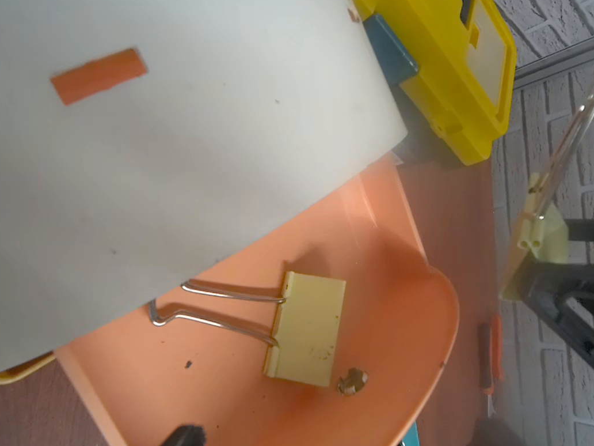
For alignment with the gripper, which side of the frame should the binder clip at pixel <305, 327> be shifted toward?
right
Suppose the gripper extends 4.6 in forward. Do the fingertips end up short of the point level with the binder clip at pixel <305, 327>?
No
